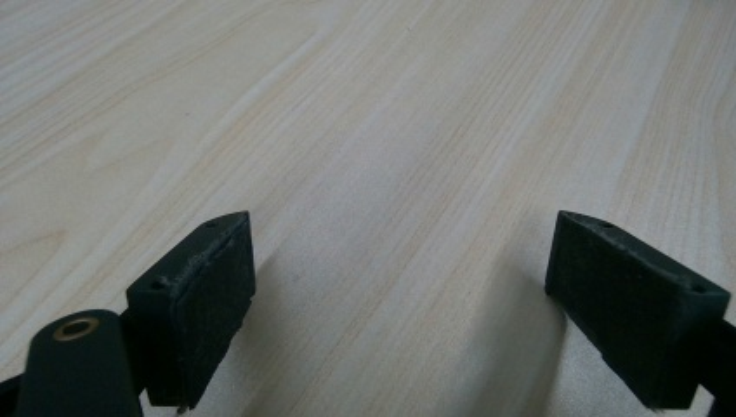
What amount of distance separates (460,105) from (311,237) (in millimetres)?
72

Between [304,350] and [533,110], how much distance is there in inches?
4.33

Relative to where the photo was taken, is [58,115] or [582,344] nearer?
[582,344]

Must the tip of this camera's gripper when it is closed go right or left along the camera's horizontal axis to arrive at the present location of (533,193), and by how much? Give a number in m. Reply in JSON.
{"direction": "right", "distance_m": 0.042}

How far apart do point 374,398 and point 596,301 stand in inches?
2.14

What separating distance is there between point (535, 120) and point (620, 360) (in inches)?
3.37

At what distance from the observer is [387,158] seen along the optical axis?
0.404 ft

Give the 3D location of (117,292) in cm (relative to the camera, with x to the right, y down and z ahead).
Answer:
(-6.8, 2.3, 10.2)

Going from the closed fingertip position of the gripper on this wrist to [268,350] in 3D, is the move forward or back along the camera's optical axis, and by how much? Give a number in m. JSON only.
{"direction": "back", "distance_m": 0.018}

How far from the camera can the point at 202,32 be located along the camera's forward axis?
152mm

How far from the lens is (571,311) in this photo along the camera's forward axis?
3.41 inches

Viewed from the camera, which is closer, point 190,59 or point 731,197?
point 731,197

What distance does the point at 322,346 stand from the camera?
96 millimetres

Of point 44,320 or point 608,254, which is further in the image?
point 44,320

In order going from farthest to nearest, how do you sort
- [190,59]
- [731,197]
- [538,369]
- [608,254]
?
[190,59]
[731,197]
[538,369]
[608,254]

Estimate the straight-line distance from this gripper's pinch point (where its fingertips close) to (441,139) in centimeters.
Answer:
3.7

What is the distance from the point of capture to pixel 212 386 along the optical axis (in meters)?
0.092

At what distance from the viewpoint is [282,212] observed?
0.114 metres

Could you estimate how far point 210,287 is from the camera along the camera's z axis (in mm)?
70

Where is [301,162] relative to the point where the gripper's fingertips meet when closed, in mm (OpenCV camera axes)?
(-31, -22, 9)

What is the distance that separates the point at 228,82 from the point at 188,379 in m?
0.109

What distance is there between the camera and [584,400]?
0.090 m

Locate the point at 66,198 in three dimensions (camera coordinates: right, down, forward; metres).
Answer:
(-0.093, -0.003, 0.116)

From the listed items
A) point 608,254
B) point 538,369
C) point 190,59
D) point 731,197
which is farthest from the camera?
point 190,59

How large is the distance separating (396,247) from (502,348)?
38mm

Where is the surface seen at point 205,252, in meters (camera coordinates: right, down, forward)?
(-0.030, 0.008, 0.070)

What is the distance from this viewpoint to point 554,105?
135 millimetres
